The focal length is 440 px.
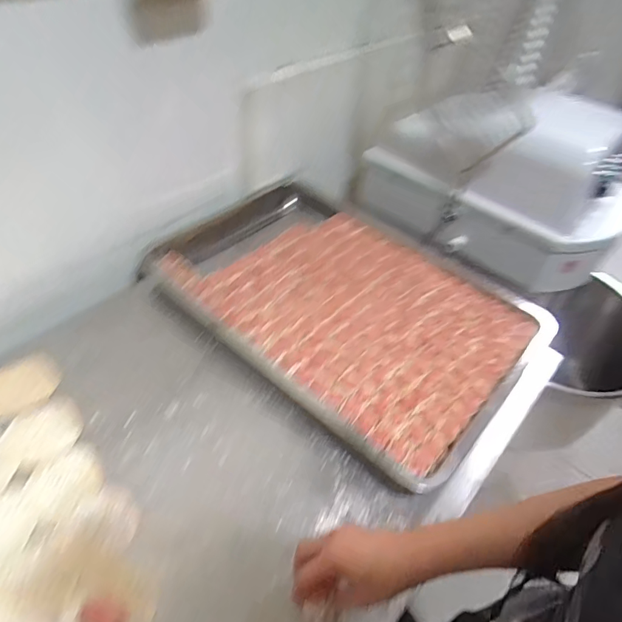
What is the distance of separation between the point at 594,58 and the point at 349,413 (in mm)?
973

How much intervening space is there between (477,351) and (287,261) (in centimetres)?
34.1

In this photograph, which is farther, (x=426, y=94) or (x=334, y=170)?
(x=334, y=170)

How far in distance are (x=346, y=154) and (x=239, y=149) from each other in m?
0.517

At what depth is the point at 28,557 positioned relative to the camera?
1.518 feet

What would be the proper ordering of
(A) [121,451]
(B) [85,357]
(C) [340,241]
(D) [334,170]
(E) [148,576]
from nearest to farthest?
(E) [148,576], (A) [121,451], (B) [85,357], (C) [340,241], (D) [334,170]

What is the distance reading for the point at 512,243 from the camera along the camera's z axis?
2.768 feet

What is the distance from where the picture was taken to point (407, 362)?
2.101 feet

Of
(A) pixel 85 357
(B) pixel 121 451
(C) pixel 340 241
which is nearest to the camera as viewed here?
(B) pixel 121 451

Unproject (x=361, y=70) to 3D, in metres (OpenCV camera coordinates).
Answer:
(0.109, -0.519, 0.959)

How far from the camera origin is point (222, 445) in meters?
0.568

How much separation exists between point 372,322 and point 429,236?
0.363 meters

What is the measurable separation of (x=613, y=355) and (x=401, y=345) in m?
0.871

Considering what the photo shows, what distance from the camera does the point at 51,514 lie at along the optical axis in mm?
492

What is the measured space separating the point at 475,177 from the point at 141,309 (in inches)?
25.37

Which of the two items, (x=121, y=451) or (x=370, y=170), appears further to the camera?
(x=370, y=170)

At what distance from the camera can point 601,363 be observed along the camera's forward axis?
1208 millimetres

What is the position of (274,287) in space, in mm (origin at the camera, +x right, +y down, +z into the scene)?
(-58, -38, 719)

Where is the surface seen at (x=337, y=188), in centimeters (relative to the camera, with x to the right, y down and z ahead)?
(8.1, -37.3, 135.7)

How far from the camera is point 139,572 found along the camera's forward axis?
0.453 m

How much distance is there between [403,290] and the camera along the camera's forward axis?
29.19 inches

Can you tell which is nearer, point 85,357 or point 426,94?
point 85,357

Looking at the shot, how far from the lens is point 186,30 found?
24.98 inches
